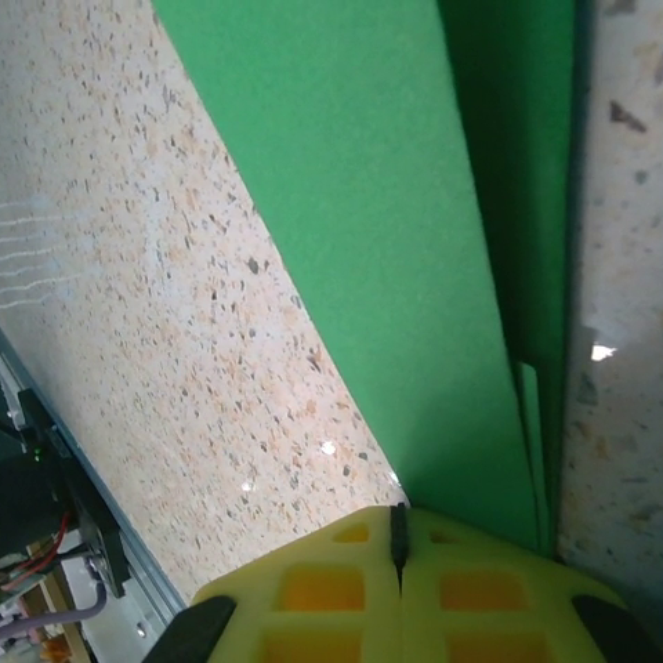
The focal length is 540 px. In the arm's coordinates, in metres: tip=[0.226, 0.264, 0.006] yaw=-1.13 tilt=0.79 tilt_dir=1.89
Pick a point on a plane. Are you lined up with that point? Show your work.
Plane: pixel (368, 207)
Where the gripper would land if lowered vertically: (413, 531)
Offset right in the image ≈ 0.003 m
Offset up in the image ≈ 0.057 m
Image right, in the arm's axes = (cos(yaw), sin(yaw)) = (cos(-1.13), sin(-1.13)) = (0.427, -0.904)
Image up, in the arm's axes = (-sin(yaw), cos(yaw)) = (0.904, 0.427)
Move = offset right × image right + offset up × image up = 0.003 × (0.427, -0.904) + 0.057 × (0.904, 0.427) = (0.053, 0.022) m
Goal = tip + move = (0.226, 0.264) + (0.053, 0.022) = (0.279, 0.286) m
Length of the move = √(0.053² + 0.022²) = 0.057 m
Lined up (within 0.02 m)? 0.057 ≥ 0.02, so no
